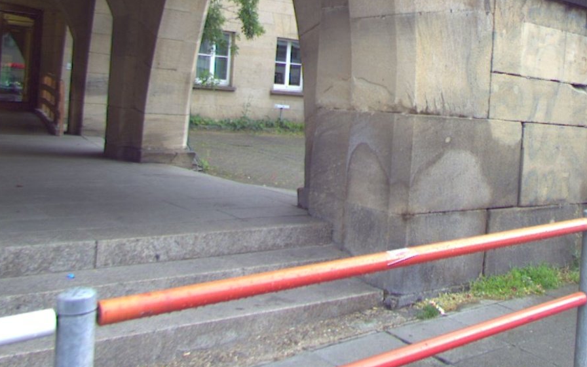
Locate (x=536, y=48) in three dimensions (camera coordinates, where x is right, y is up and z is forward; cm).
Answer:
(182, 97, 466)

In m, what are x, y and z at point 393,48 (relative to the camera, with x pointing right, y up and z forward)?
(0.64, 0.82, 4.05)

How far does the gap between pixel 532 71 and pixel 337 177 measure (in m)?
1.66

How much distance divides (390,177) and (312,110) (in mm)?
1195

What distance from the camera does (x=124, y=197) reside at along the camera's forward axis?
505 cm

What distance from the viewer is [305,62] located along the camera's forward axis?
5.21 metres

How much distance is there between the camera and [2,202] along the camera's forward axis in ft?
15.1

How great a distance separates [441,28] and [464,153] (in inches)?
33.1

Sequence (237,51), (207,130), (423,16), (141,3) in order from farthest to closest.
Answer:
(207,130) → (237,51) → (141,3) → (423,16)

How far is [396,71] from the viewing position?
13.4 feet

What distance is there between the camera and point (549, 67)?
4.78 metres

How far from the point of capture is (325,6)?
475cm

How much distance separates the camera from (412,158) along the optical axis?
4066 mm

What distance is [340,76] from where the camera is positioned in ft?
15.2

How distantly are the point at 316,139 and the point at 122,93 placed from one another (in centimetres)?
399

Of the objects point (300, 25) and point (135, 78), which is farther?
point (135, 78)

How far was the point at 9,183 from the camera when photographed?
558cm

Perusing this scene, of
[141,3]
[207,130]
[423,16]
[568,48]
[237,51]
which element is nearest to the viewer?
[423,16]

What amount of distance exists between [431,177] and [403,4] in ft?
3.58

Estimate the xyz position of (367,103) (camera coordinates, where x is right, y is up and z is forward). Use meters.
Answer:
(0.50, 0.51, 4.33)

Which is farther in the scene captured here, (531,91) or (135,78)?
(135,78)

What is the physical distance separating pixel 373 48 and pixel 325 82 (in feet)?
2.15

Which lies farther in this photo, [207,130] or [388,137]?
[207,130]
